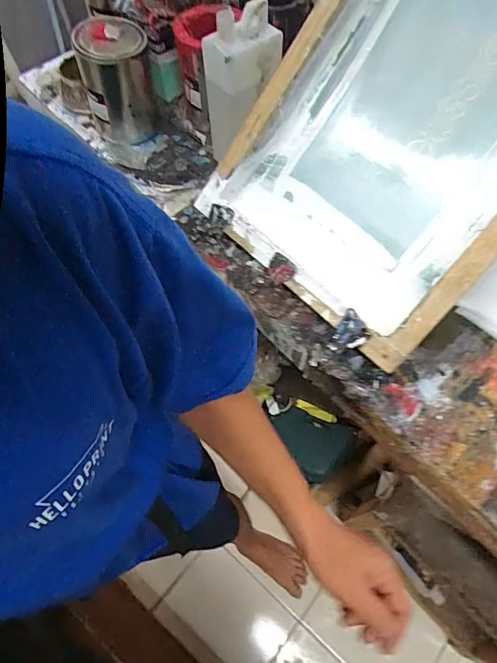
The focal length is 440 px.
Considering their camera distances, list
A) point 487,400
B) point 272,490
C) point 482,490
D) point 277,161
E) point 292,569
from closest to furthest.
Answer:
1. point 272,490
2. point 482,490
3. point 487,400
4. point 277,161
5. point 292,569

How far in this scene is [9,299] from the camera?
0.318 meters

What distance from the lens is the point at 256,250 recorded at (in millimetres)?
596

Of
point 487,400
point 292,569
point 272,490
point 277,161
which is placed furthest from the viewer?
point 292,569

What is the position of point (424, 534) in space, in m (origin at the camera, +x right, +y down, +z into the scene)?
(0.314, 0.362, 0.785)

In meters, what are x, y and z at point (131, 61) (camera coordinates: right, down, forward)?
(-0.183, -0.420, 0.685)

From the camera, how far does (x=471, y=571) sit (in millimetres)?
743

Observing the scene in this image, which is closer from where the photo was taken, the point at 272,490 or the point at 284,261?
the point at 272,490

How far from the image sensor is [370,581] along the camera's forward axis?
383mm

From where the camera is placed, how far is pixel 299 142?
610mm

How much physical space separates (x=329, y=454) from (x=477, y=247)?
856 millimetres

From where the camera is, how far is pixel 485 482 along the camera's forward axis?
495 mm

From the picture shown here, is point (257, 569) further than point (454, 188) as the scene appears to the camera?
Yes

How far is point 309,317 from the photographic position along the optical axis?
599 millimetres

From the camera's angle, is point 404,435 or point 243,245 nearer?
point 404,435

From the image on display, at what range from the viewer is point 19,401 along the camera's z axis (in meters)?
0.359

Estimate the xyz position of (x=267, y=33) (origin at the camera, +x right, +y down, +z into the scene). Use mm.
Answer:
(26, -408, 602)

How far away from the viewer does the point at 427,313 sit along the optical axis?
1.591 ft

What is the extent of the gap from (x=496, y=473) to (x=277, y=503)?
26.9 centimetres

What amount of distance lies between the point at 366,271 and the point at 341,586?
14.14 inches

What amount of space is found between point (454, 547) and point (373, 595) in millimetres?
476

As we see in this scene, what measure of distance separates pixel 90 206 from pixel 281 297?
377 mm

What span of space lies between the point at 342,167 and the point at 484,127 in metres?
0.170
